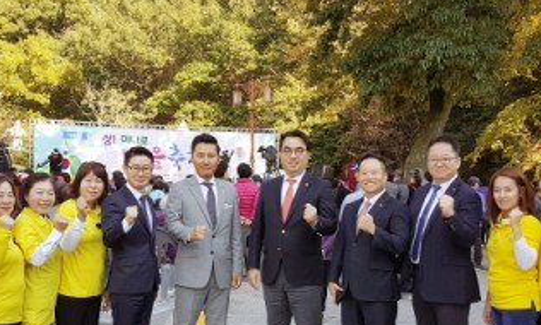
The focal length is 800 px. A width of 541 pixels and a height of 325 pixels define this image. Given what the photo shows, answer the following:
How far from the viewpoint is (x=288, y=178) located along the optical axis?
580cm

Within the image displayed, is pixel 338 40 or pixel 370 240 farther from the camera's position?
pixel 338 40

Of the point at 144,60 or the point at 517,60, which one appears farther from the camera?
the point at 144,60

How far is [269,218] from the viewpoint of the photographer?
5771mm

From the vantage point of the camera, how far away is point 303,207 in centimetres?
566

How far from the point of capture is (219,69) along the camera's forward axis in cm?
3426

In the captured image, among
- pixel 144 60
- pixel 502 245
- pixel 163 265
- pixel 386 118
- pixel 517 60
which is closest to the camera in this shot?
pixel 502 245

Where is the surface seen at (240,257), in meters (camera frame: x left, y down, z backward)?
(0.22, 0.69, -5.82)

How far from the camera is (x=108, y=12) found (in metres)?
37.1

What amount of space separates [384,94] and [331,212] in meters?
11.9

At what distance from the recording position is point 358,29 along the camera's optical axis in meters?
21.1

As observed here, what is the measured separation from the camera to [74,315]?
16.7 feet

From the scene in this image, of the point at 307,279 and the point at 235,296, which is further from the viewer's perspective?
the point at 235,296

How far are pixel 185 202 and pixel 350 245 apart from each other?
3.93 ft

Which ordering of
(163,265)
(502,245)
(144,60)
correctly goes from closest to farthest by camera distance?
(502,245) < (163,265) < (144,60)

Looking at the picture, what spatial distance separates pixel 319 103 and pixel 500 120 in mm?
6323

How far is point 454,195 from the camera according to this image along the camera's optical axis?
16.7ft

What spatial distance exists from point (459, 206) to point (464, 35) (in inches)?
426

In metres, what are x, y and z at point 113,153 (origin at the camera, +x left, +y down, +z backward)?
(3.92, -0.24, -20.00)

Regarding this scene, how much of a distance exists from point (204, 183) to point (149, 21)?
30.9 meters

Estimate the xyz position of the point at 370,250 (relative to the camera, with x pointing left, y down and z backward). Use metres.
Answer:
(-0.66, 0.58, -5.29)

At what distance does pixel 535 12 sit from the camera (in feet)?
60.2

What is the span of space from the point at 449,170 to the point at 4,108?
3108cm
